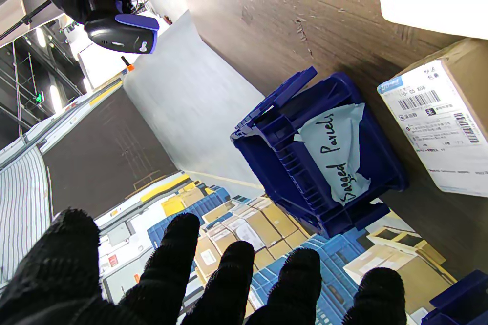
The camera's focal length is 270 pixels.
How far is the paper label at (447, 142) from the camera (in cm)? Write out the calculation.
Real span ≈ 12.6 cm
Opposite edges: (407, 72), (479, 196)
Span in the image = √((479 - 407)² + (196 - 72)²) = 143 px
Depth = focal length · real span / span in the image = 270 · 12.6 / 143 = 23.8 cm
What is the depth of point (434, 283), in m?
0.473
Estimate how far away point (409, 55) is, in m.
0.265
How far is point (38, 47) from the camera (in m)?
4.664
